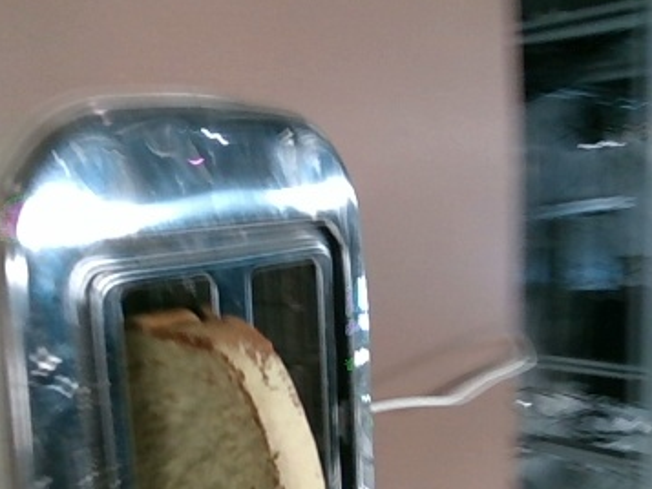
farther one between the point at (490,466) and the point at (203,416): the point at (490,466)
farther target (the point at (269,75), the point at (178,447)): the point at (269,75)
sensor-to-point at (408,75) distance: 632 mm
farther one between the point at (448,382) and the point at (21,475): the point at (448,382)
